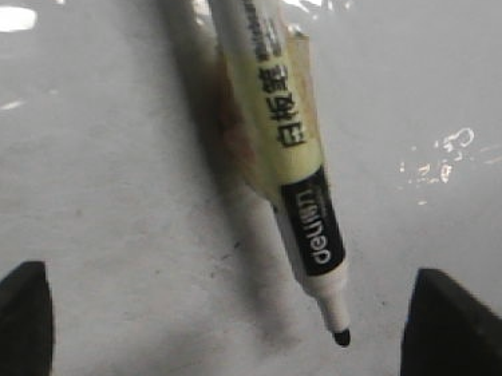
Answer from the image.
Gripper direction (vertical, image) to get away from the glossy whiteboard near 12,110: down.
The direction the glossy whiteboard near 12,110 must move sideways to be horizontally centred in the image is right.
